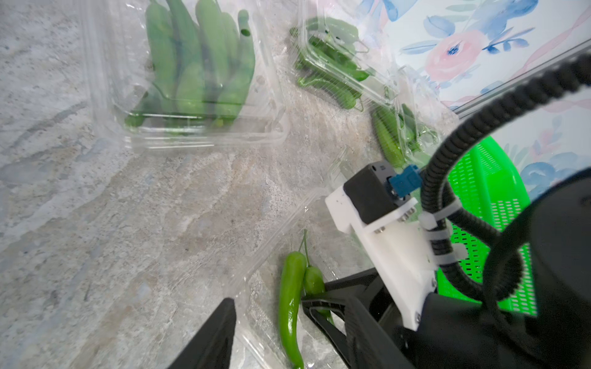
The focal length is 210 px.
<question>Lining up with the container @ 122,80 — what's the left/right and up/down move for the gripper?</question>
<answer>It needs 145 millimetres left and 86 millimetres up.</answer>
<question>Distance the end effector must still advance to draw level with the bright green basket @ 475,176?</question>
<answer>I'd say 245 millimetres.</answer>
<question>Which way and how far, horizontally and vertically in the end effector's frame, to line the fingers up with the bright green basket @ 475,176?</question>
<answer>The gripper should go 300 millimetres right and 47 millimetres down.</answer>
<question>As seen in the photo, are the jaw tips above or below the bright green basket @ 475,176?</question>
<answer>The jaw tips appear below the bright green basket @ 475,176 in the photo.</answer>
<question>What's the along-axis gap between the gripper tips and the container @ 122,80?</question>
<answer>135 millimetres or so.</answer>
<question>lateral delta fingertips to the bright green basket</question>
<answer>300 millimetres right.</answer>
